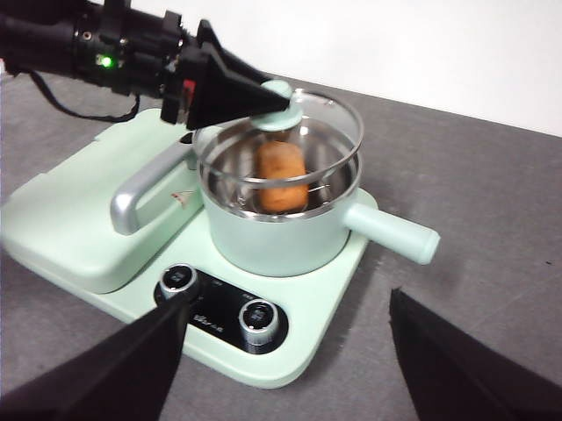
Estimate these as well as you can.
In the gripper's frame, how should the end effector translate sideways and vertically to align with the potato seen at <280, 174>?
0.7 centimeters left, 3.1 centimeters down

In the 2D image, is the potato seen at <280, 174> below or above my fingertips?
above

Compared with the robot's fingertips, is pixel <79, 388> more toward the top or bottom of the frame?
bottom

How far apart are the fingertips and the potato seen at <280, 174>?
25.4 centimeters

